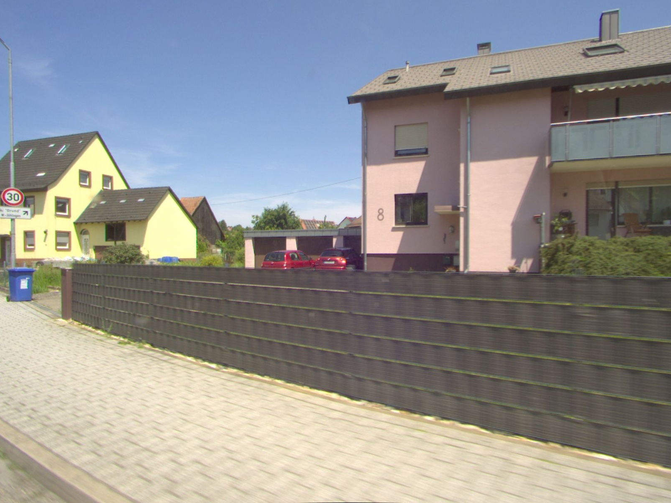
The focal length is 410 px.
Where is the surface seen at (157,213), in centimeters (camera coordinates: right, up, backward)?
(-1531, 315, -3601)

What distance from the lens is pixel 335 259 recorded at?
19.3 m

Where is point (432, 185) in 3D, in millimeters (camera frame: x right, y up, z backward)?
(4057, 2660, -17040)

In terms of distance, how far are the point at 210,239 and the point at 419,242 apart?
55.3 m

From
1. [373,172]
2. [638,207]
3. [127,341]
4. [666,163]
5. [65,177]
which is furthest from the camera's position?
[65,177]

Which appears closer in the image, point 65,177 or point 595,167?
point 595,167

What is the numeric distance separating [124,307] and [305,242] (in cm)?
1829

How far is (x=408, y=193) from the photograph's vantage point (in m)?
17.4

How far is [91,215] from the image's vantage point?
123 ft

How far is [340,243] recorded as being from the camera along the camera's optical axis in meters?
24.3

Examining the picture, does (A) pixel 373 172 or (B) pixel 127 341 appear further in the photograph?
(A) pixel 373 172

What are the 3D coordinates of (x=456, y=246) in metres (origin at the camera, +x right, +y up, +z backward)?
(4.95, 0.20, -16.63)

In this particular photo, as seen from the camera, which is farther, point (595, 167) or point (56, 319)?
point (595, 167)

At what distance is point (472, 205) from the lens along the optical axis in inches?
589

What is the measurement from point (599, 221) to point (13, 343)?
69.1 ft

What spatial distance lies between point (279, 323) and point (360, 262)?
16988mm

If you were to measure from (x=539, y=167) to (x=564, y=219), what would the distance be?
1.93 metres

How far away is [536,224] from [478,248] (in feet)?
6.86

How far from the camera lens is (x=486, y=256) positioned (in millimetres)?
14762

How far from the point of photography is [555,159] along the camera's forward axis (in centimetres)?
1314

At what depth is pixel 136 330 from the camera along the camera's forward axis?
6995 mm

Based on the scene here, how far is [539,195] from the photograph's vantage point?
554 inches

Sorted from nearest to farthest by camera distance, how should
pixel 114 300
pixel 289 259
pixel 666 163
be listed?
1. pixel 114 300
2. pixel 666 163
3. pixel 289 259
